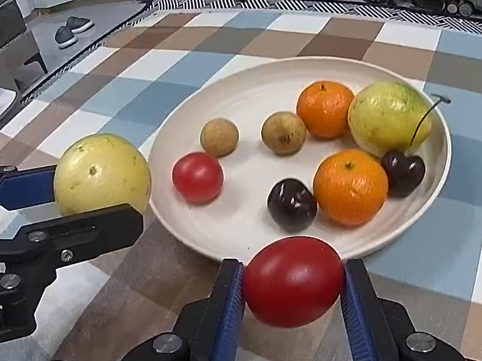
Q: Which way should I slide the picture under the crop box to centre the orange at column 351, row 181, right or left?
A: Left.
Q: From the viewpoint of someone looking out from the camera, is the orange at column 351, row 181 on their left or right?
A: Right.
